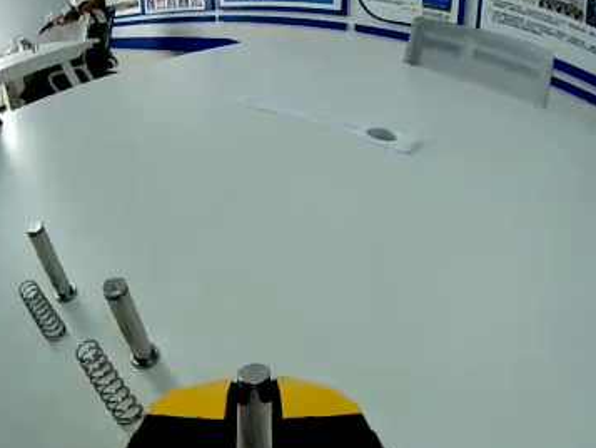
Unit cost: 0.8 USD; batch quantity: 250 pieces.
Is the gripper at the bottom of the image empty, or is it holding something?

The gripper is holding a metal pin.

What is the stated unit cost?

0.8 USD

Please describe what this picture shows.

The picture shows a white table with metal pins, coil springs and a flat white strip with a round hole on it, viewed from above a black and yellow gripper, with chairs and wall posters in the background.

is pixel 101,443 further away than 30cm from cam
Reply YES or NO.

NO

